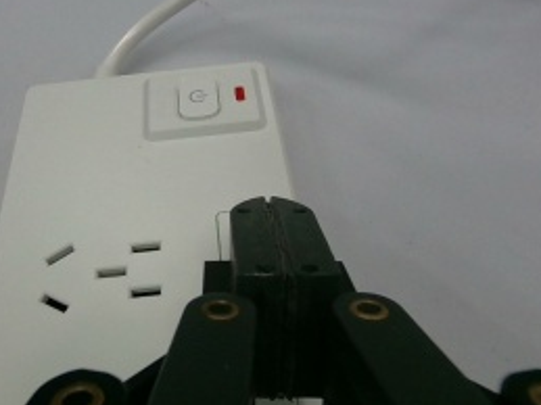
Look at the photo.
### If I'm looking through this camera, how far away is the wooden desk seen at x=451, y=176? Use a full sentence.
I can't find the wooden desk in this picture.

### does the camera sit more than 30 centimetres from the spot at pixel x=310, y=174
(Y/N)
N

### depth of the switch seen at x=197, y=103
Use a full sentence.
The switch seen at x=197, y=103 is at a depth of 14 centimetres.

